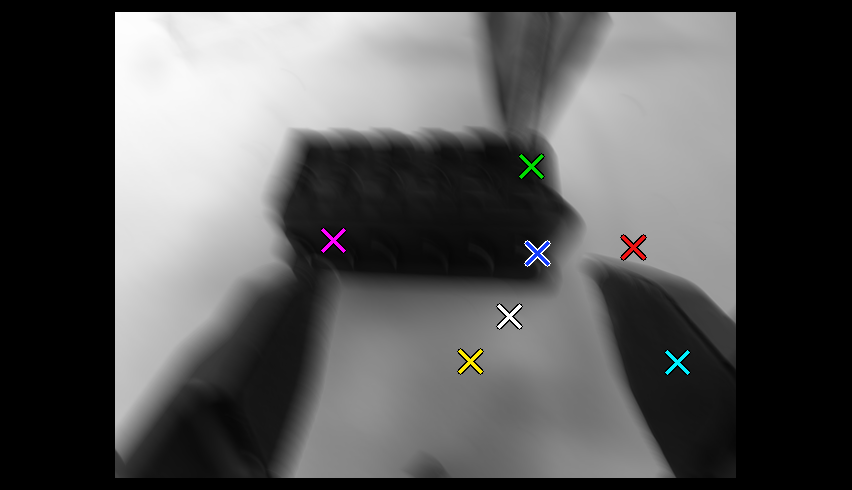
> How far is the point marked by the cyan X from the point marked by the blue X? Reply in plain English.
Around 6.0 cm, point to point.
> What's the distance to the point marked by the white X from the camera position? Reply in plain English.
Roughly 12.6 cm from the viewpoint.
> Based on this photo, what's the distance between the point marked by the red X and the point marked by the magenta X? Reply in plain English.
Just about 10.5 cm.
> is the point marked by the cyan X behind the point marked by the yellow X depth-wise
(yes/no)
no
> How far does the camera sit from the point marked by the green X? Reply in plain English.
11.7 cm or so.
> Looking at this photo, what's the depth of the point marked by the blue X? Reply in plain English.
The depth is 12.4 cm.
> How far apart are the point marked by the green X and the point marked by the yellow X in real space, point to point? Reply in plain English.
approx 6.3 cm
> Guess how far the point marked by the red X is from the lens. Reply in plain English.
Somewhere near 13.5 cm.
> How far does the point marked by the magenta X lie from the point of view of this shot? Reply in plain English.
Estimated at 12.9 cm.
